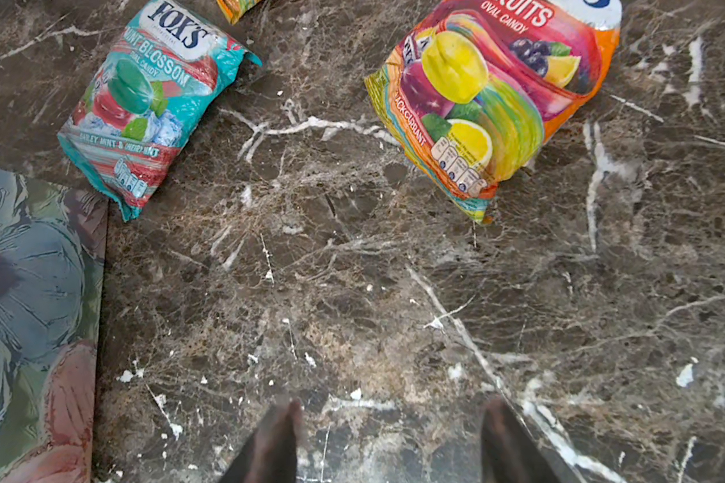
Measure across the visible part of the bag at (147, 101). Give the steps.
True span ~ 15.0 cm
Edge pixels: (87, 177), (209, 24)
Span in pixels = sqrt((209 - 87)**2 + (177 - 24)**2) = 196 px
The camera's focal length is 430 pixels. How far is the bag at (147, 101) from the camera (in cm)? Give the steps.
Distance = focal length * true span / span in pixels = 430 * 15.0 / 196 = 32.9 cm
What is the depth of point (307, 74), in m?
0.324
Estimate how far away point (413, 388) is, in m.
0.247
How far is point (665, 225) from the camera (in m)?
0.228
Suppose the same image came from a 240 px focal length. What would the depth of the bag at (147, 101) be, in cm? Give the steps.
Distance = focal length * true span / span in pixels = 240 * 15.0 / 196 = 18.4 cm
